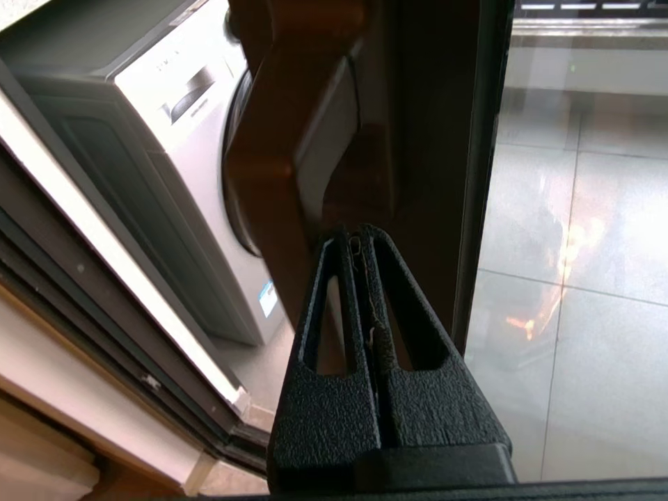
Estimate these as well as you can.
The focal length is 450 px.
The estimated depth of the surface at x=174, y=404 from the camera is 89.3 centimeters.
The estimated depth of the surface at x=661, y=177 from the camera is 140.5 centimeters.
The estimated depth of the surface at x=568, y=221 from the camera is 136.5 centimeters.
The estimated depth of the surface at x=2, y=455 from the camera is 84.4 centimeters.
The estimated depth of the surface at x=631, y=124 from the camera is 156.9 centimeters.
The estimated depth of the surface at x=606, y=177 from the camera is 144.7 centimeters.
